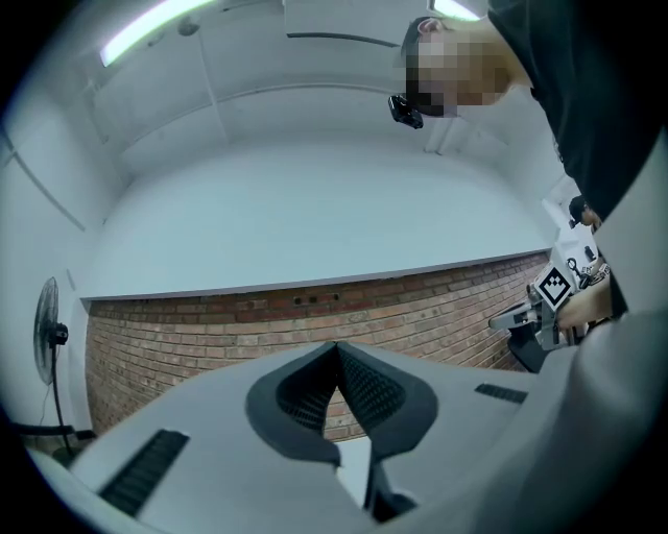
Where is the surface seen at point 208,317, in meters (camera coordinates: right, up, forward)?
(-0.672, -0.270, 0.668)

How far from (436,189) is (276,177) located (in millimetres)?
1200

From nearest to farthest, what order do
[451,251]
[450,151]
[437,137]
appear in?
[451,251] < [437,137] < [450,151]

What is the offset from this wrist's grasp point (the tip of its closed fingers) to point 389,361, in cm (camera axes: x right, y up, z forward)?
(2.4, -0.3, -2.9)

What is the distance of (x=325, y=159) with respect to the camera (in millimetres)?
1069

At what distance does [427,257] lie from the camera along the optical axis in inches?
29.60

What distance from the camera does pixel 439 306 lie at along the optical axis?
30.69 inches

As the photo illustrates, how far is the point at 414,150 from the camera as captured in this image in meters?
1.295

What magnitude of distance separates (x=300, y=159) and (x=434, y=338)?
1.491 m

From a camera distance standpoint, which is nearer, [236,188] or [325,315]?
[325,315]

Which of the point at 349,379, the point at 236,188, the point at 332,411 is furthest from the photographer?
the point at 236,188

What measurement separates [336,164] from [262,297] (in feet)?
3.415

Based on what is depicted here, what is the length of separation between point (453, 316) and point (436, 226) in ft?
1.790

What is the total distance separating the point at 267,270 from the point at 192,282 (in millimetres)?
404

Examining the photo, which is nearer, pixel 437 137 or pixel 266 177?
pixel 266 177

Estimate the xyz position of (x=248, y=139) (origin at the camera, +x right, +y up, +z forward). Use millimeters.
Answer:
(-882, 1294, 1203)

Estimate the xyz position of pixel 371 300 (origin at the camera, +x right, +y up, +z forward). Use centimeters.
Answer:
(17.9, -17.6, 77.8)

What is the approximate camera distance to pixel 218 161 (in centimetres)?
103.7

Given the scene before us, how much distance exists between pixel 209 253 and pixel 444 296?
1312mm

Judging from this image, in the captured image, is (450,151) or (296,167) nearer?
(296,167)

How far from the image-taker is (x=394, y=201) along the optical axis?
91.0 cm

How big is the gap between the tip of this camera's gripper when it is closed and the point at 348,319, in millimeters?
657

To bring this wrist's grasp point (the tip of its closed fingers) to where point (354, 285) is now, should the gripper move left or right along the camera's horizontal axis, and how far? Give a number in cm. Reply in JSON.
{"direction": "right", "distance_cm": 8.8}

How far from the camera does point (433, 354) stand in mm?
666

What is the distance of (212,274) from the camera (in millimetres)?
631

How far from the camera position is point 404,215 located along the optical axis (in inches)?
34.11

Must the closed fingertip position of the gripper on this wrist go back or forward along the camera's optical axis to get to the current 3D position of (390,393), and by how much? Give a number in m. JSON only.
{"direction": "back", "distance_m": 0.049}
